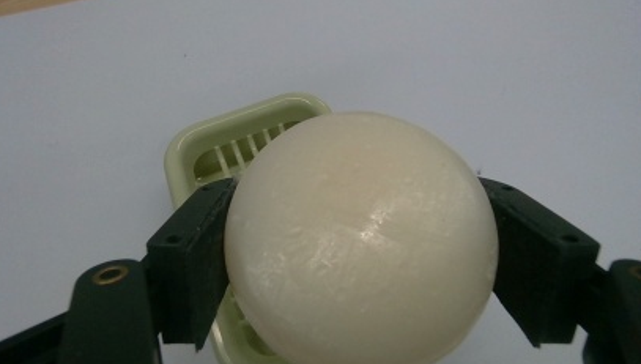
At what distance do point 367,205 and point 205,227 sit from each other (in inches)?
1.38

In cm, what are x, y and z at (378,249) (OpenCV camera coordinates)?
(1.2, 1.4, 6.9)

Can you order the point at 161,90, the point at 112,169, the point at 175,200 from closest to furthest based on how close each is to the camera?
1. the point at 175,200
2. the point at 112,169
3. the point at 161,90

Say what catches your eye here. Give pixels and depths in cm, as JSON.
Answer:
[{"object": "pale green slatted soap dish", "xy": [219, 148], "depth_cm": 17.3}, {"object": "round cream soap ball", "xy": [361, 243], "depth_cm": 6.9}]

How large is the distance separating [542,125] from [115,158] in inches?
9.95

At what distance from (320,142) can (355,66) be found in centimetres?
16.2

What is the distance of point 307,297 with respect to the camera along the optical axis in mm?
67

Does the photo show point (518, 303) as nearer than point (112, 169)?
Yes

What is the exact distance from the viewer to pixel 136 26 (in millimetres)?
243

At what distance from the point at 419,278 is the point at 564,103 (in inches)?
8.23

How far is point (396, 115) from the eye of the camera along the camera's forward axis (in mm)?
208

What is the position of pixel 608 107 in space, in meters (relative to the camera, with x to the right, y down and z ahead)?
(0.179, -0.046, 0.212)

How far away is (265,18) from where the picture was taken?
24.8 centimetres

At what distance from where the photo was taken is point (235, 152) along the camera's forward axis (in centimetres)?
17.5

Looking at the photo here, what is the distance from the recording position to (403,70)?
225mm

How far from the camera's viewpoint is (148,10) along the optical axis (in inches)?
9.88

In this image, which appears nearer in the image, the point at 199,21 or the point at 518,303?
the point at 518,303

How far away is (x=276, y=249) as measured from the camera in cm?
7.2
